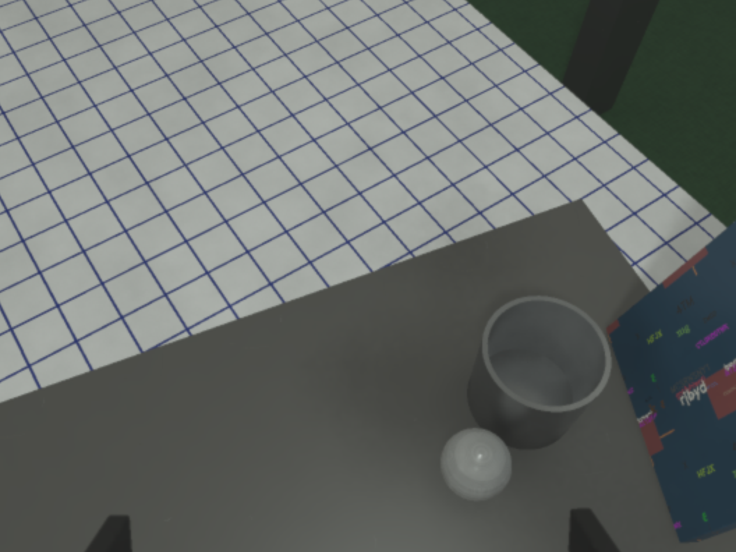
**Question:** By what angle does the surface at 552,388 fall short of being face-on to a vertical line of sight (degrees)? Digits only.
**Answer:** 0

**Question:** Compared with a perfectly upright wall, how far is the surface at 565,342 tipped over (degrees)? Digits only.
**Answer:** 1

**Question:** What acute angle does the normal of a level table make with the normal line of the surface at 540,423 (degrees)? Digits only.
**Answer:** 89

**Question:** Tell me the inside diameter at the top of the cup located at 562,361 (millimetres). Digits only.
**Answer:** 64

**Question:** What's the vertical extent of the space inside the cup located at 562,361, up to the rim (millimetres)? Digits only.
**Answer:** 59

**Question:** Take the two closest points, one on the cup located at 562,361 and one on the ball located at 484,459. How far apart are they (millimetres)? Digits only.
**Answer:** 6

